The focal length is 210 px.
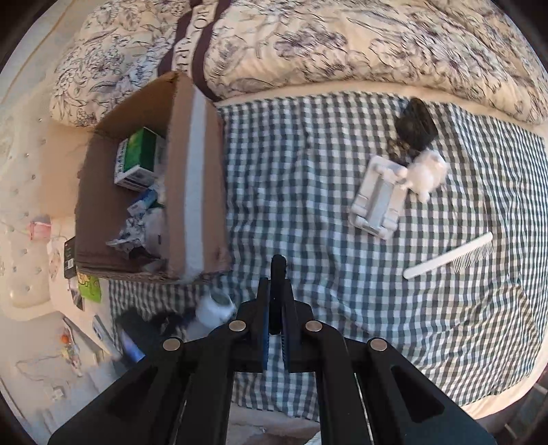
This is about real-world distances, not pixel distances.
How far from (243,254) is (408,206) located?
9.47 inches

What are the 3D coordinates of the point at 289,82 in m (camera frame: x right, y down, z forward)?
(0.026, -0.251, 0.297)

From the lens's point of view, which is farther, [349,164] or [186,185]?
[349,164]

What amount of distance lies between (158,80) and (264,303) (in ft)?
1.00

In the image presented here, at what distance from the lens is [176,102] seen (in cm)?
19.4

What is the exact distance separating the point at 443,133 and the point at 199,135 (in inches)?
14.38

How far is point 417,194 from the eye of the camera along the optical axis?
241mm

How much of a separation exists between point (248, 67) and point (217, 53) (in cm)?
8.3

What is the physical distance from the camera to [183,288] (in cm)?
32.2

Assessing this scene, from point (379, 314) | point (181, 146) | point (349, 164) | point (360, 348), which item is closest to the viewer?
point (360, 348)

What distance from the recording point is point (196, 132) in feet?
0.75

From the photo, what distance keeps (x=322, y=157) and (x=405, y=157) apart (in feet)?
0.41

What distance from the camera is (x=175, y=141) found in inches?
7.52

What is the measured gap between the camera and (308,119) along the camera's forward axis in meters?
0.29

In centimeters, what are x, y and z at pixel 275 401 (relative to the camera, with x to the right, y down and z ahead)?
(0.3, 27.7, 25.8)

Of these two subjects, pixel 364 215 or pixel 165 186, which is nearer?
pixel 165 186

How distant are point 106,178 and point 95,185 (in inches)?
1.17

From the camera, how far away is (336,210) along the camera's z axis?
0.27 meters

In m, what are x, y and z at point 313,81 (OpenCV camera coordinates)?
(0.067, -0.253, 0.292)

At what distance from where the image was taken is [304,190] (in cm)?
28.4

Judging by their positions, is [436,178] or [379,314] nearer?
[436,178]

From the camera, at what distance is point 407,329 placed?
223mm

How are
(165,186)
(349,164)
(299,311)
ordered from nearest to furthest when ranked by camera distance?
(299,311)
(165,186)
(349,164)
